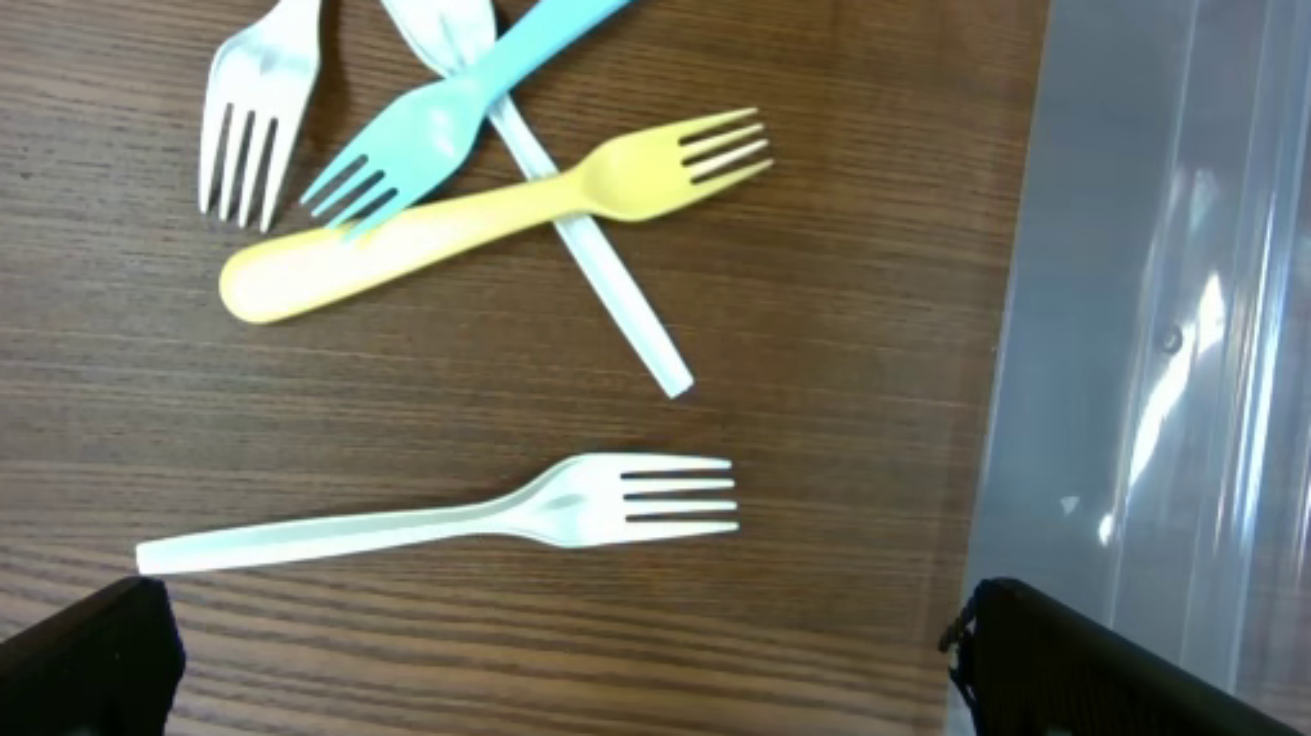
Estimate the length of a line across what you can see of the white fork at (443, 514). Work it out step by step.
Physical size ≈ 16.8 cm
Edges: (143, 543), (730, 487)
Size in pixels = √((730 − 143)² + (543 − 487)²) = 590 px
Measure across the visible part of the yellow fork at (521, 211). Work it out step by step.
Physical size ≈ 16.3 cm
Edges: (226, 299), (764, 139)
Size in pixels = √((764 − 226)² + (299 − 139)²) = 561 px
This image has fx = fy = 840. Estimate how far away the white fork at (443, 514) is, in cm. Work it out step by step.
Distance from the camera = focal length × physical size ÷ size in pixels = 840 × 16.8 ÷ 590 = 23.9 cm
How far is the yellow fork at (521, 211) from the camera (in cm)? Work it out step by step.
Distance from the camera = focal length × physical size ÷ size in pixels = 840 × 16.3 ÷ 561 = 24.4 cm
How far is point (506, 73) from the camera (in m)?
0.24
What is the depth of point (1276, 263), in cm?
26.8
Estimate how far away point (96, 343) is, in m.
0.23
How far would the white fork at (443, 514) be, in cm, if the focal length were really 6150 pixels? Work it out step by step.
Distance from the camera = focal length × physical size ÷ size in pixels = 6150 × 16.8 ÷ 590 = 175.1 cm
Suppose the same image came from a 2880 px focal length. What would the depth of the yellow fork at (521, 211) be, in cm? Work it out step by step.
Distance from the camera = focal length × physical size ÷ size in pixels = 2880 × 16.3 ÷ 561 = 83.7 cm
